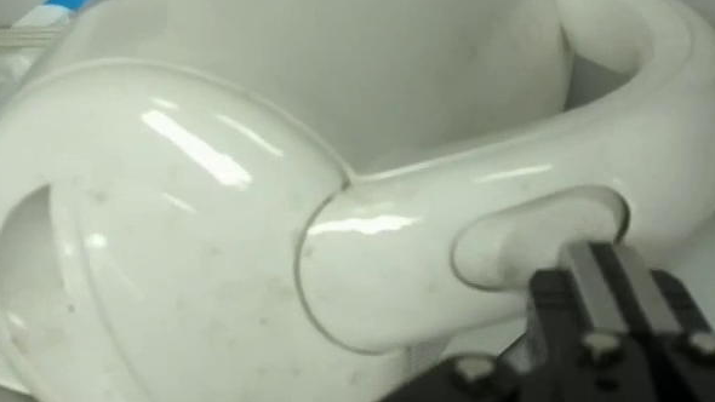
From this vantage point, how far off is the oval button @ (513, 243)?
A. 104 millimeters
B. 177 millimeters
B
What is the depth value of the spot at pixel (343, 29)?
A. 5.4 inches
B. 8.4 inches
B
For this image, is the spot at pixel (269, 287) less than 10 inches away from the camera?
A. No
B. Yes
B
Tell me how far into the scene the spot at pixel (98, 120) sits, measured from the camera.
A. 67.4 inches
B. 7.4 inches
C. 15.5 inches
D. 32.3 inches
B
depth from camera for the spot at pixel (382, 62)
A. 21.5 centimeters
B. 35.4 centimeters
A
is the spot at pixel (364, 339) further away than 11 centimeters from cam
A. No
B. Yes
B
